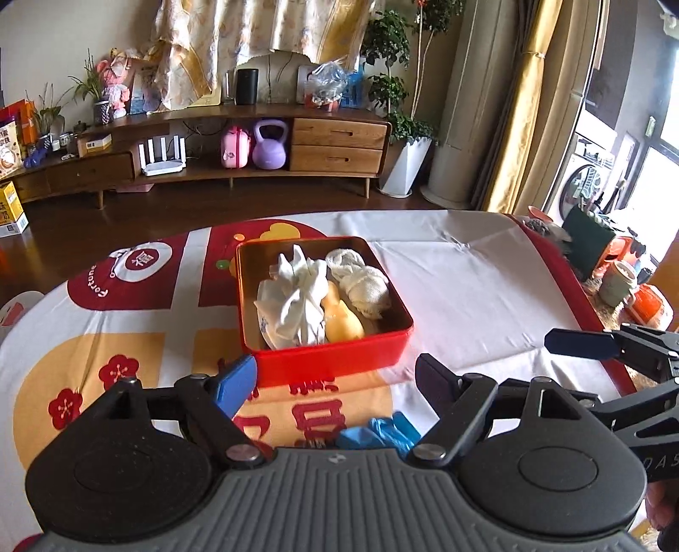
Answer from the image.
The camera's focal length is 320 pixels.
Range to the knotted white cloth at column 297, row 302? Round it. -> It's roughly 33 centimetres from the lens.
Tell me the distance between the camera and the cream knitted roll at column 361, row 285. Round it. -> The cream knitted roll at column 361, row 285 sits about 37 centimetres away.
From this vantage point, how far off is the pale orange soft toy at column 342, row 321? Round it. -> Its depth is about 34 centimetres.
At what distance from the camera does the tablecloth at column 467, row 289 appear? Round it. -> About 49 centimetres from the camera.
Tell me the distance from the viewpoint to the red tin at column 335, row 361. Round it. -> Around 32 centimetres.
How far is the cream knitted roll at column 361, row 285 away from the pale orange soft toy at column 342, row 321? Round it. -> Approximately 5 centimetres.
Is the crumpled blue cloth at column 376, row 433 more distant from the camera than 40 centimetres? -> no
